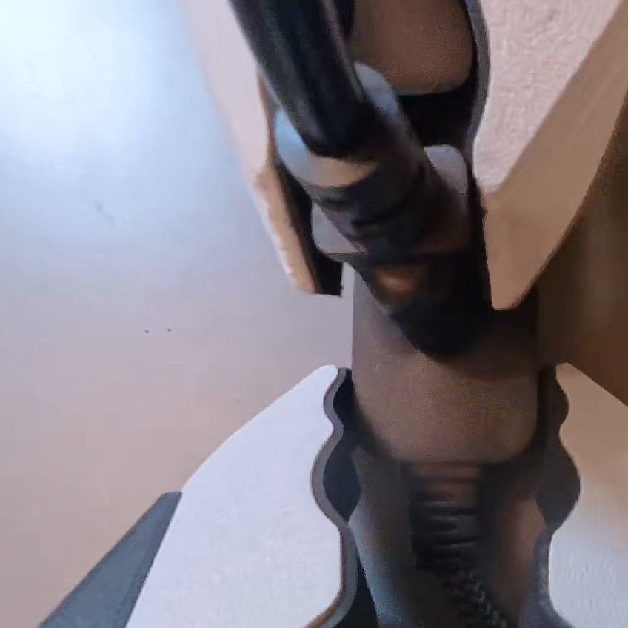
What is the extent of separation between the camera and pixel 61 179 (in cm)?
18.4

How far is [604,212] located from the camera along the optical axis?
148 mm

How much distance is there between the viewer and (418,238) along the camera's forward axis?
83mm

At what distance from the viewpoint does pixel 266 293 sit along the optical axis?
0.529ft

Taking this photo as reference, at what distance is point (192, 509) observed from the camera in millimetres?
91

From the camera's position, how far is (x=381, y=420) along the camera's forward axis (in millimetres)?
113

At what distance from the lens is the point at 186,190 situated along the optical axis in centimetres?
17.5
